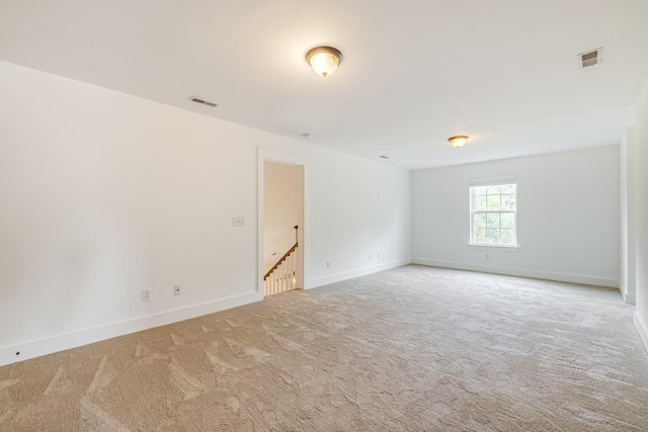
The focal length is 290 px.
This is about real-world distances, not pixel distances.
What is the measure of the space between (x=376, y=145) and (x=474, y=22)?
317 centimetres

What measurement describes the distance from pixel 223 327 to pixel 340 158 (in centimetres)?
370

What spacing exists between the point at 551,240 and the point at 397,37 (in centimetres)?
555

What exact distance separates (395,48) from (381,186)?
15.0ft

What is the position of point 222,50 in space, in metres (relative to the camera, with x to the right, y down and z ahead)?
(-0.80, -1.30, 2.24)

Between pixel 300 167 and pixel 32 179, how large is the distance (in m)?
3.26

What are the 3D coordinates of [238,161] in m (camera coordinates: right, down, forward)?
(-1.18, -0.76, 3.96)

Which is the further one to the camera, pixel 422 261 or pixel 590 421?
pixel 422 261

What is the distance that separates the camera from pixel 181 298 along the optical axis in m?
3.40

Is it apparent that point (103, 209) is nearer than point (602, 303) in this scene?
Yes

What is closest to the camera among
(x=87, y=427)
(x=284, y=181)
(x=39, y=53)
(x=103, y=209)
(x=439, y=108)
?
(x=87, y=427)

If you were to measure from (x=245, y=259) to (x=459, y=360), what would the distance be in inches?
111

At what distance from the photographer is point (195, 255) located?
353 cm

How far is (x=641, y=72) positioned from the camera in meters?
2.57

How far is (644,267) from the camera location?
279cm

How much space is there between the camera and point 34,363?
2367 mm

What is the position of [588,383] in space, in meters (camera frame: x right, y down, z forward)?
(1.92, 1.22, 2.07)

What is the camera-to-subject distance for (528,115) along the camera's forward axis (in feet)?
11.9

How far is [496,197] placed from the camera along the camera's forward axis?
250 inches

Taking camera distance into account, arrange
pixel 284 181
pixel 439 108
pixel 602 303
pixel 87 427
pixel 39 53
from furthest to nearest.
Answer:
1. pixel 284 181
2. pixel 602 303
3. pixel 439 108
4. pixel 39 53
5. pixel 87 427

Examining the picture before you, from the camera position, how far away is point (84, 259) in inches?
108

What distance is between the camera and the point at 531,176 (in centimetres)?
580

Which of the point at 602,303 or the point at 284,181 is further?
the point at 284,181
